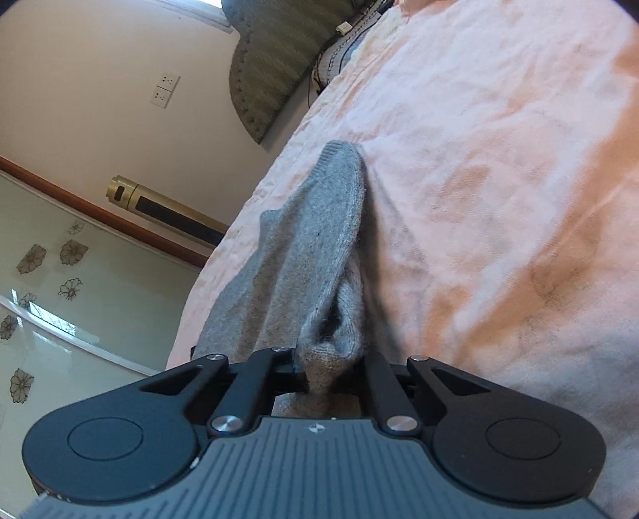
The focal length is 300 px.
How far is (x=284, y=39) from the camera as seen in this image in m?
0.951

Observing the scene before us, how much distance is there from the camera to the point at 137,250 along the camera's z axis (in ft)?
4.605

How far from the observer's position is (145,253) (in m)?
1.423

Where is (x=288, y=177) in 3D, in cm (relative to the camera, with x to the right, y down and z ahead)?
(-4.2, -13.6, 43.9)

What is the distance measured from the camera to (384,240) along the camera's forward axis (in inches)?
6.75

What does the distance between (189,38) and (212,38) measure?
107 mm

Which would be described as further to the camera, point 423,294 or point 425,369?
point 423,294

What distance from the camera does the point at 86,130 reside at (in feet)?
3.445

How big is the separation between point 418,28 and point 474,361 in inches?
14.20

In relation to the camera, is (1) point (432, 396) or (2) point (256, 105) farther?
(2) point (256, 105)

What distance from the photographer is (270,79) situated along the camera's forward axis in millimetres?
1060

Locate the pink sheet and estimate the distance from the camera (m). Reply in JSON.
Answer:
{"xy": [499, 180], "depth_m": 0.109}

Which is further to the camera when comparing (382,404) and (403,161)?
(403,161)

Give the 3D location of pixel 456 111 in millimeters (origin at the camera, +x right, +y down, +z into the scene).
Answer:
(87, -96, 152)

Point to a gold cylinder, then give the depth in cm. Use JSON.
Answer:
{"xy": [160, 208], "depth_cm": 116.0}

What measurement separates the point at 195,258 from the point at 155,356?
680 mm

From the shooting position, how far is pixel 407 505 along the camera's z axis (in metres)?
0.033

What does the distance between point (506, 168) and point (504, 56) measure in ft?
0.332

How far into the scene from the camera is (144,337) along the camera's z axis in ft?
3.541
